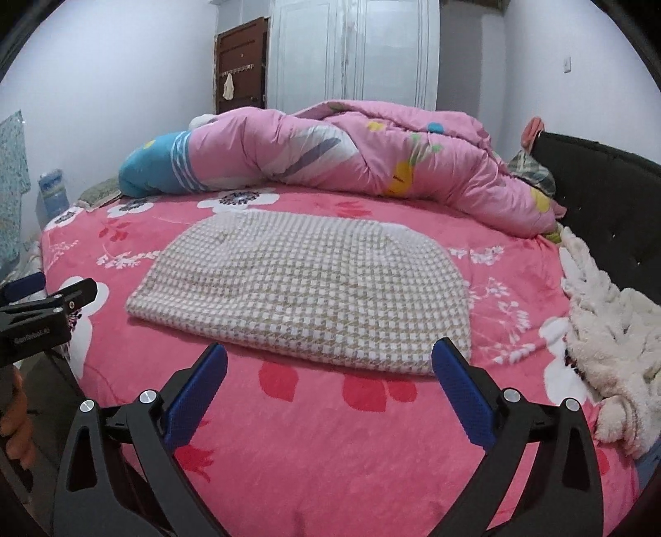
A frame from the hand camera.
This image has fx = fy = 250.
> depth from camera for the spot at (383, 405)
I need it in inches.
8.6 in
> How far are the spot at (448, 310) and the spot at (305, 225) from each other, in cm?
25.0 cm
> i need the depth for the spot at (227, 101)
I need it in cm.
225.8 cm
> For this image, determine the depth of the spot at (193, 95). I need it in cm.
203.5 cm
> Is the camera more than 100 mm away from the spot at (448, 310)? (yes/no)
Yes
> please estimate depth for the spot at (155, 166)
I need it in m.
0.668 m
